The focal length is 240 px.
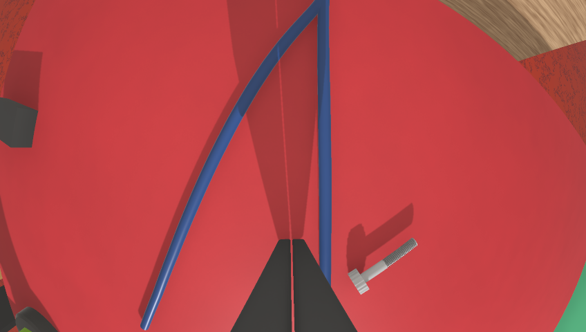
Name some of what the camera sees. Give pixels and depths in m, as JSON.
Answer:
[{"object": "bolt", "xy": [379, 266], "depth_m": 0.116}]

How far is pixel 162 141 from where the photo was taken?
0.112 meters

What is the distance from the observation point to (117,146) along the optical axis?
0.361ft

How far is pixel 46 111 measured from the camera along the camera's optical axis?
10.2 centimetres

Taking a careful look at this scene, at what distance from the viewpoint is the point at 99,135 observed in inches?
4.27

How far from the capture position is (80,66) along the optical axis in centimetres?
10.4

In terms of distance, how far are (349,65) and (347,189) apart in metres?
0.066

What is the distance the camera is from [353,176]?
0.122 metres

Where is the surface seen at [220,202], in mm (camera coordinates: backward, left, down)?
(-117, 37, 18)

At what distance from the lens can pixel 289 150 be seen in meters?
0.118

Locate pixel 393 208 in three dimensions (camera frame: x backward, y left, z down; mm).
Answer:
(-125, -56, 24)

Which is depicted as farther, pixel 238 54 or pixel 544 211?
pixel 544 211

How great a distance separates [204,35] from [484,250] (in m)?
0.238

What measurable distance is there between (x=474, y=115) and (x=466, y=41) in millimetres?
55

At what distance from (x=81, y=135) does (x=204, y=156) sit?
0.289ft

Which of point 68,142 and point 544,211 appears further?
point 544,211

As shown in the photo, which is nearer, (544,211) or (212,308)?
(212,308)

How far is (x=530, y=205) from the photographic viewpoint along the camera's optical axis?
0.138 metres
